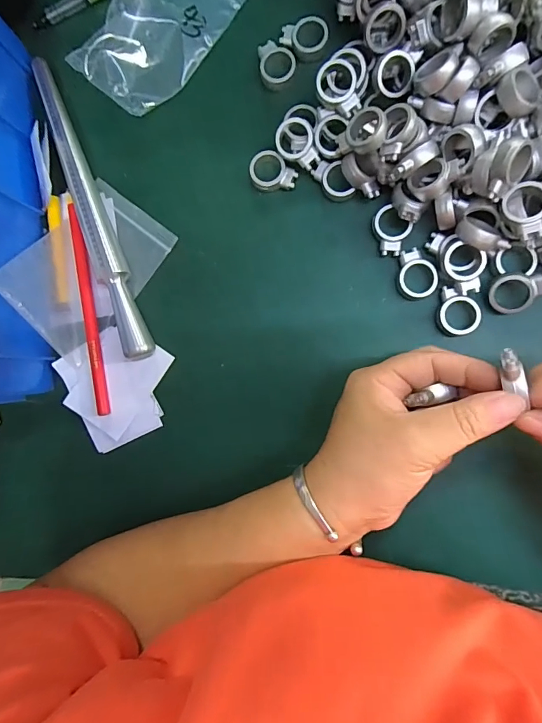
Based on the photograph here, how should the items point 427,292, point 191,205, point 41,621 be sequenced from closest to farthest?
point 41,621 < point 427,292 < point 191,205

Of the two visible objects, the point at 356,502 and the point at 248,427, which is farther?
the point at 248,427

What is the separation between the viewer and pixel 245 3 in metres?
0.300

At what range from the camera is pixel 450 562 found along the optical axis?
0.274 m

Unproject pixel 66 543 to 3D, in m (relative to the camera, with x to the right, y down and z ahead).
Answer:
(-0.147, 0.130, 0.293)

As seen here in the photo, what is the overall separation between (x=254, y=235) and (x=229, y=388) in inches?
4.46

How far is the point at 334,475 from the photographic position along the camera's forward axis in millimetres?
211

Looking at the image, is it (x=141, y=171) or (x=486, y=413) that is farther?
(x=141, y=171)

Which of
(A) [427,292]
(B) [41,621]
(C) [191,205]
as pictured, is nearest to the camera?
(B) [41,621]

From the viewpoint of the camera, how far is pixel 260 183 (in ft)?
0.952

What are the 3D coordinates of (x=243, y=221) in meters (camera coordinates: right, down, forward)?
(-0.020, -0.102, 0.299)

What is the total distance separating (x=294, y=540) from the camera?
0.213 metres

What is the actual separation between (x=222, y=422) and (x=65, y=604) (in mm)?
138

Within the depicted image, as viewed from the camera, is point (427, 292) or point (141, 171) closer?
point (427, 292)

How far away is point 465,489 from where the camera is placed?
0.924ft

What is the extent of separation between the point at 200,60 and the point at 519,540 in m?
0.407

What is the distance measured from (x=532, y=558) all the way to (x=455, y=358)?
0.164m

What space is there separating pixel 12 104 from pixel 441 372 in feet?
1.110

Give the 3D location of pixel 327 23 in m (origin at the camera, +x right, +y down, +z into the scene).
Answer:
(0.039, -0.236, 0.285)

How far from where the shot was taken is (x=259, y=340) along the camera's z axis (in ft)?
0.969

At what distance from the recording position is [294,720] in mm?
134

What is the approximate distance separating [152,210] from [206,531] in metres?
0.228

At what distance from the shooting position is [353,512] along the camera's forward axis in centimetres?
20.6
